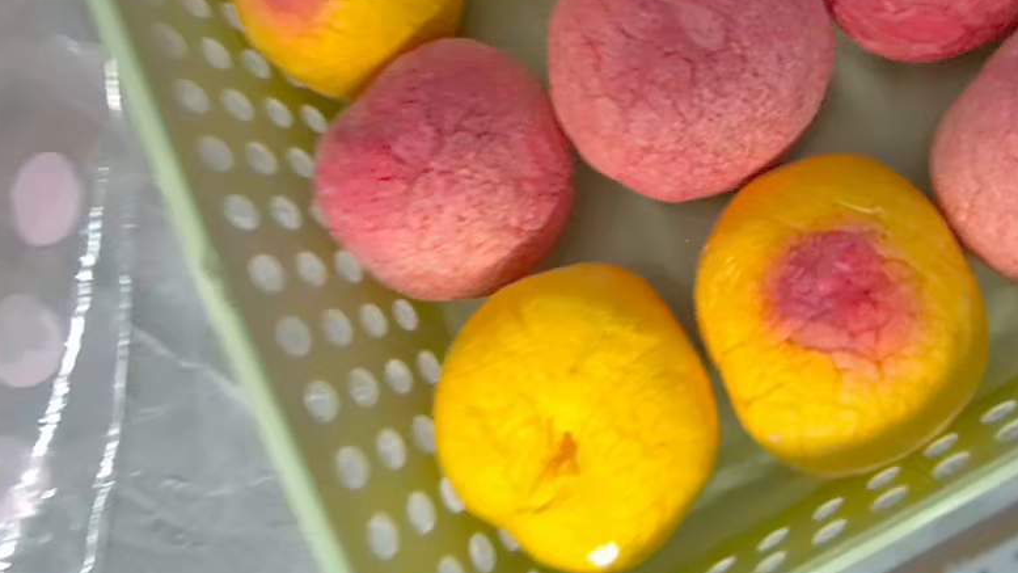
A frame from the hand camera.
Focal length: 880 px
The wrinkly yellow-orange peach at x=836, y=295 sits 7.0 inches from the camera.
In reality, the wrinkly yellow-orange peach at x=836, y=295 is 2.2 inches wide.
